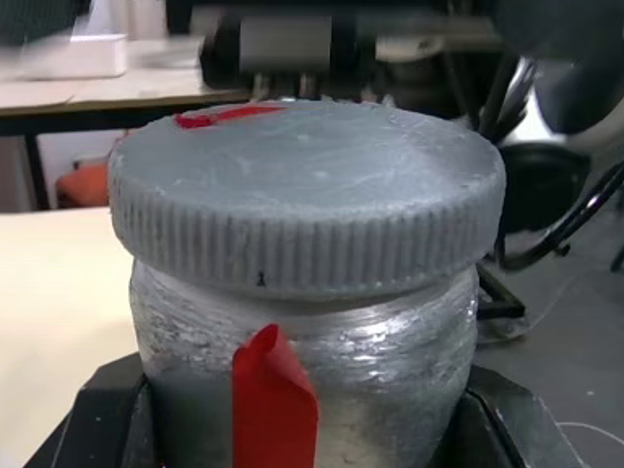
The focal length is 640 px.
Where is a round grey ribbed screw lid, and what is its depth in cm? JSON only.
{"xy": [312, 199], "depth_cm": 6.4}
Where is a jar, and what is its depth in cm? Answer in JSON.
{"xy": [333, 223], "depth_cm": 6.1}
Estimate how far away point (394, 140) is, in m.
0.08
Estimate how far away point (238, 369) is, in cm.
6.9
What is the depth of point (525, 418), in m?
0.07
